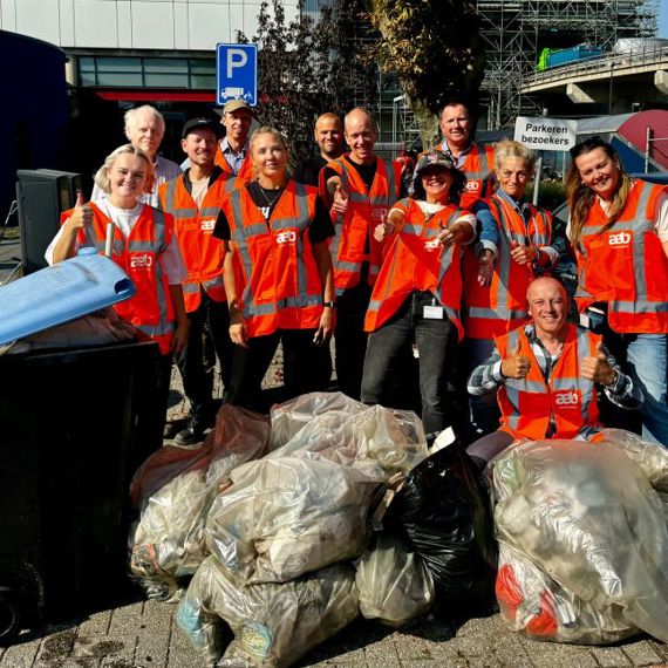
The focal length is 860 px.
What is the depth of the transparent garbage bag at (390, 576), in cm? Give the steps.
Opposite edges: (395, 538), (395, 627)
True size ≈ 31.5 cm
Apparent size = 627 − 538 = 89 px
Depth = focal length × true size ÷ apparent size = 860 × 31.5 ÷ 89 = 304.4 cm
